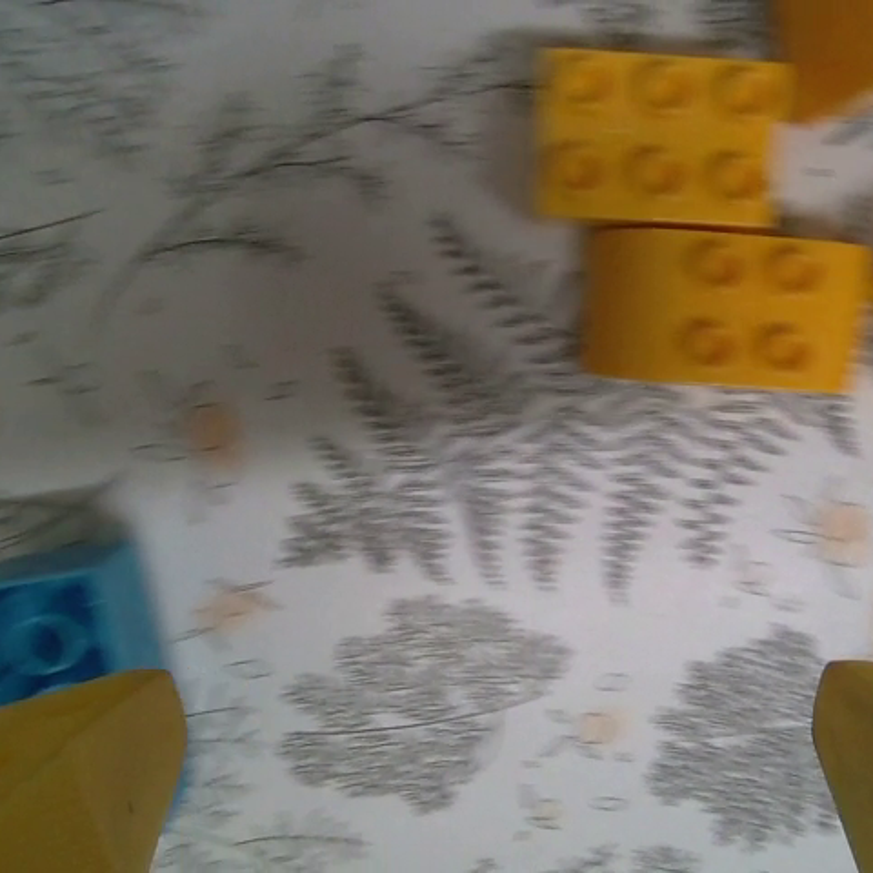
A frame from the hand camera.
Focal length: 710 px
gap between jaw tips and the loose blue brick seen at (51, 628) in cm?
10.9 cm

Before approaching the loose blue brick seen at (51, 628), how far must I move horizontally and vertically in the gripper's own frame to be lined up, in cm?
left: 9.4 cm, down: 2.9 cm

